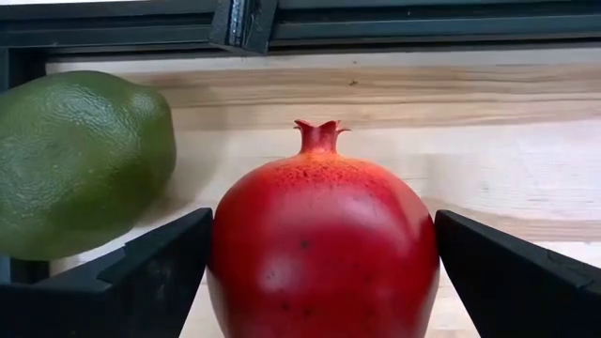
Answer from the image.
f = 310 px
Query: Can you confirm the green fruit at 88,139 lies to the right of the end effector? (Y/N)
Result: N
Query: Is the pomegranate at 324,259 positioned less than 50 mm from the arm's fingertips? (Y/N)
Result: Y
